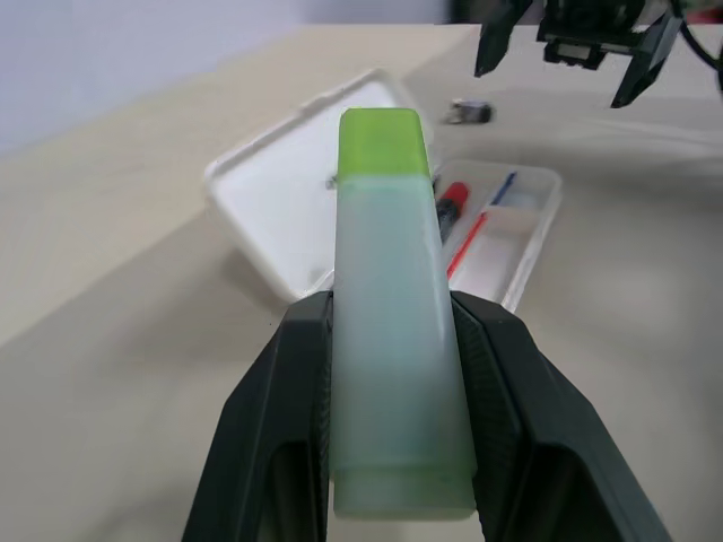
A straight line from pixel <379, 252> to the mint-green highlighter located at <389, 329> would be 2 centimeters long.
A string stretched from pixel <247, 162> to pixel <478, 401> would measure 20 centimeters.
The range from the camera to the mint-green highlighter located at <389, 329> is 8 centimeters.
